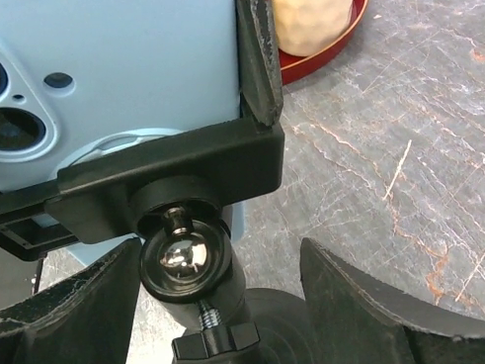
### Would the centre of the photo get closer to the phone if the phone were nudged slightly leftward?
No.

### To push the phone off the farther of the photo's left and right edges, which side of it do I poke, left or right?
Left.

